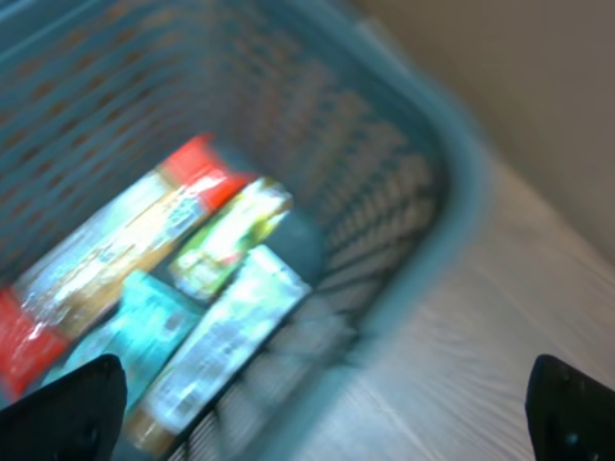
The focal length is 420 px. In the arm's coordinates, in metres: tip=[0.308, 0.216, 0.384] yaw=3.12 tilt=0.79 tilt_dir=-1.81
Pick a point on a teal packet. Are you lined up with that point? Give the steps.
Teal packet: at (142, 334)
Where the gripper would land, going straight down: (241, 367)
Gap right in the image ≈ -0.097 m
Gap up in the image ≈ 0.029 m
Image right, in the arm's axes = (cos(yaw), sin(yaw)) = (cos(3.12), sin(3.12)) = (-1.000, 0.022)
Image up, in the arm's axes = (-sin(yaw), cos(yaw)) = (-0.022, -1.000)
Move = gap right × image right + gap up × image up = -0.097 × (-1.000, 0.022) + 0.029 × (-0.022, -1.000) = (0.096, -0.031) m
New position = tip + move = (0.308, 0.216) + (0.096, -0.031) = (0.404, 0.185) m
Distance to move = √(0.096² + (-0.031)²) = 0.101 m
Lined up (within 0.02 m)? 0.101 ≥ 0.02, so no
